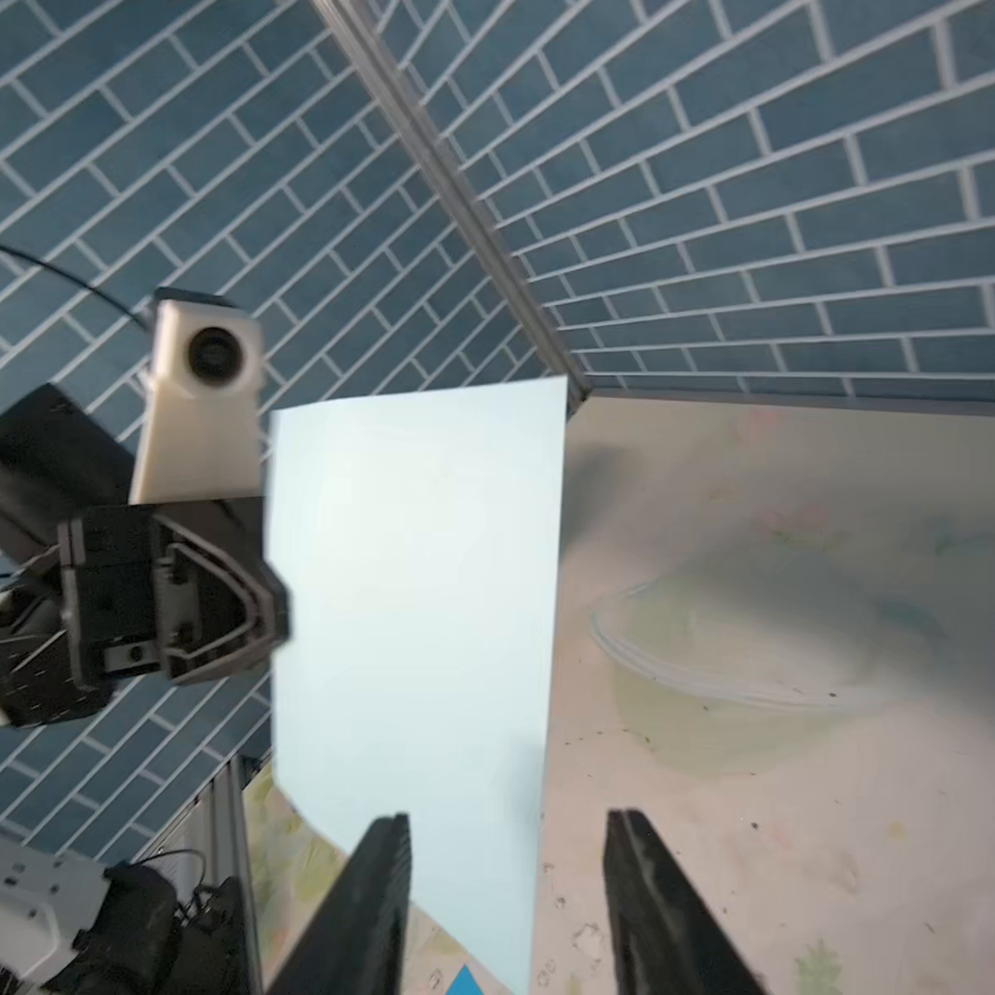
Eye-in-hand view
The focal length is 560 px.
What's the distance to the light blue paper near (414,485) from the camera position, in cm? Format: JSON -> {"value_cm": 14.3}
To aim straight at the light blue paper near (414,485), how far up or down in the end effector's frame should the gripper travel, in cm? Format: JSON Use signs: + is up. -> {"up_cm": 3.0}
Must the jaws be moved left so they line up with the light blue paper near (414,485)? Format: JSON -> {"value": true}
